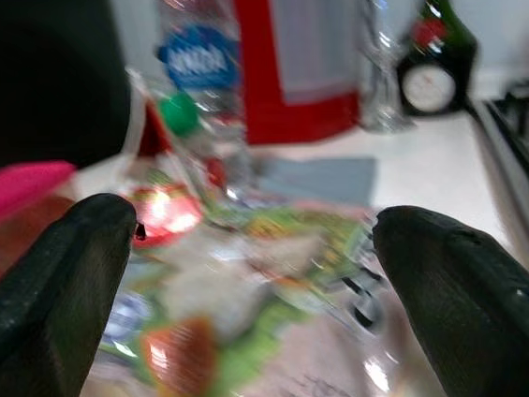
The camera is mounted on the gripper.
[INFO] the round label at pixel (x=428, y=87) width, estimated (millimeters): 62
